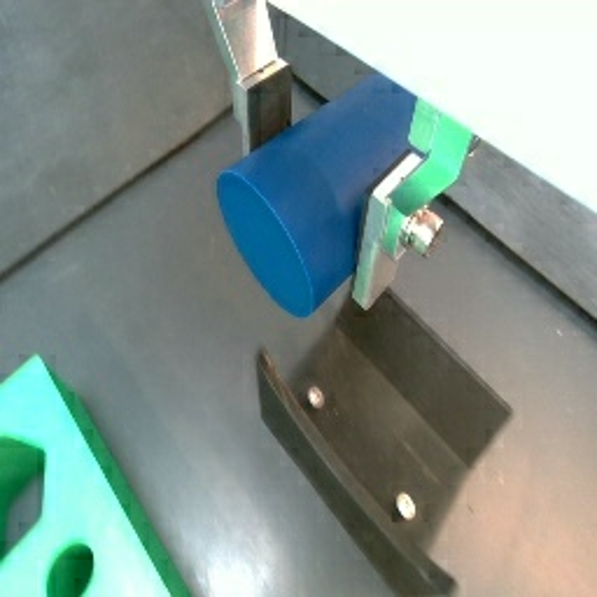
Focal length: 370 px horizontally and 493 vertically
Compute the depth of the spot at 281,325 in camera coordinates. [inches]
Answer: around 11.3 inches
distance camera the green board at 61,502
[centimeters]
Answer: around 18.4 centimeters
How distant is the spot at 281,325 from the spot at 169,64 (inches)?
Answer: around 8.6 inches
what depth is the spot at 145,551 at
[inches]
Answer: around 7.0 inches
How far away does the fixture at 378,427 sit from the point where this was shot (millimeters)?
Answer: around 248 millimeters
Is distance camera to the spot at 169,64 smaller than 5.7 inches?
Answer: no
